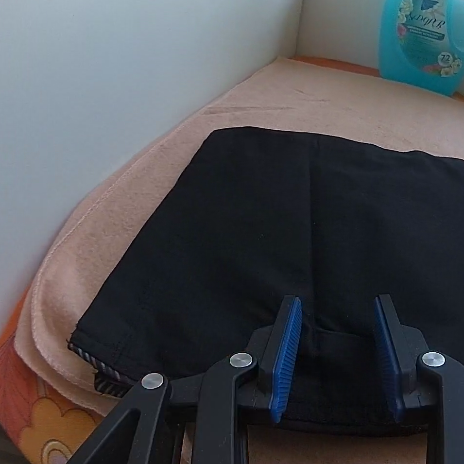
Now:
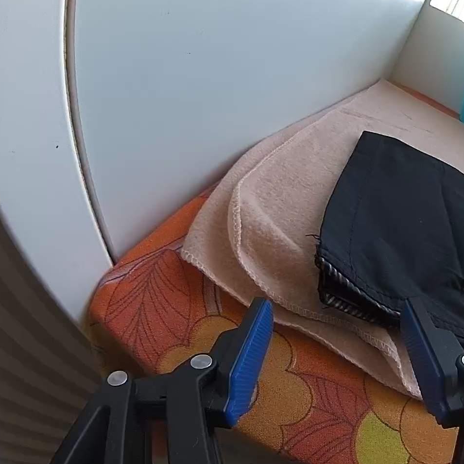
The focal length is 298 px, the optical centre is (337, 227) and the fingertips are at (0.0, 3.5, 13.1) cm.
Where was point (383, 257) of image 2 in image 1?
[187, 313]
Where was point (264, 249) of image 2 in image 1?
[61, 327]
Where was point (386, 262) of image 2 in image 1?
[189, 320]
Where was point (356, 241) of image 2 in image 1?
[150, 301]
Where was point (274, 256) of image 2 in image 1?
[68, 333]
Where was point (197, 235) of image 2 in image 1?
[21, 319]
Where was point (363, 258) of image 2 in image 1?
[151, 324]
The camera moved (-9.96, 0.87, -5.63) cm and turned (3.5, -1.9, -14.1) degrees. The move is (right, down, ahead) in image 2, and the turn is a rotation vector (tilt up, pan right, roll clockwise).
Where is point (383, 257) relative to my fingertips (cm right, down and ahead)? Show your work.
In image 1: (187, 313)
Lens distortion: too large to triangulate
Estimated depth ≈ 17.2 cm
Right of the camera = (x - centre x) × depth / focal length = (383 - 337) × 17.2 / 298 = 2.7 cm
Down from the camera = (y - centre y) × depth / focal length = (257 - 227) × 17.2 / 298 = 1.7 cm
Offset = (right, down, depth) - fingertips = (2.7, 1.7, 17.2) - (0.0, 3.5, 13.1) = (2.7, -1.8, 4.1) cm
If I closed now, would that point be between the fingertips? no
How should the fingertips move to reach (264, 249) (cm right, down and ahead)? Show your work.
In image 1: (61, 327)
Lens distortion: too large to triangulate
Estimated depth ≈ 14.7 cm
Right of the camera ≈ -3.7 cm
Down from the camera ≈ 1.2 cm
Offset = (right, down, depth) - fingertips = (-3.7, 1.2, 14.7) - (0.0, 3.5, 13.1) = (-3.7, -2.3, 1.6) cm
If I closed now, would that point be between the fingertips? no
